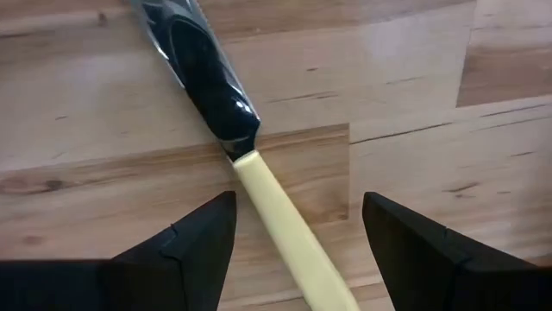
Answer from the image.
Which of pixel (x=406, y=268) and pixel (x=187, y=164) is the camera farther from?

pixel (x=187, y=164)

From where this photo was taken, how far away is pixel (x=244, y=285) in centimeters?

13.4

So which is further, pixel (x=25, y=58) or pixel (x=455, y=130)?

pixel (x=455, y=130)

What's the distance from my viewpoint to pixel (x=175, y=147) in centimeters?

9.7

